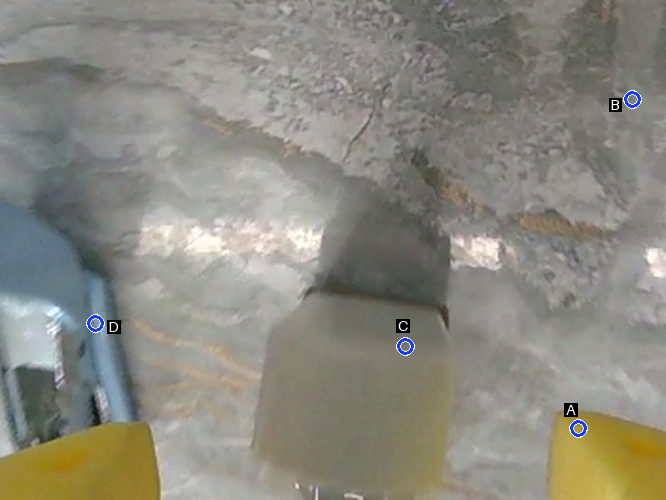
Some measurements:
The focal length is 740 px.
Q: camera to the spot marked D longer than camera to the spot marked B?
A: yes
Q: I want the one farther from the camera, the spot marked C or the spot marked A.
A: I think the spot marked C.
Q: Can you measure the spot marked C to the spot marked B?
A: Looks like 5.7 centimeters.
